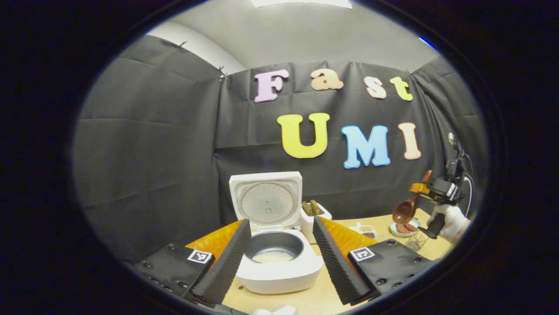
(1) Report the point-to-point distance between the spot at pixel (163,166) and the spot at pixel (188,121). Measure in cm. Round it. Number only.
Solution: 40
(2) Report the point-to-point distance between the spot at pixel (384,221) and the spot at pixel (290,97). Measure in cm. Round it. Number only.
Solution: 115
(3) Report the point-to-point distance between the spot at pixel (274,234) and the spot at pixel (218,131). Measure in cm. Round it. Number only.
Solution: 94
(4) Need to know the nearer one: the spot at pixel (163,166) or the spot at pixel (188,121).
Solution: spot at pixel (163,166)
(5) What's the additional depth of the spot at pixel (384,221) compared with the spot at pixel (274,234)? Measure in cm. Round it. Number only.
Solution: 9
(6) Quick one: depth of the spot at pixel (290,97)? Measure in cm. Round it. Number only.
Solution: 95
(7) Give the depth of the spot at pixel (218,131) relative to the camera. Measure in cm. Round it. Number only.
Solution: 104
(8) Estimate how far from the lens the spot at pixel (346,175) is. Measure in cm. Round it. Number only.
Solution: 86
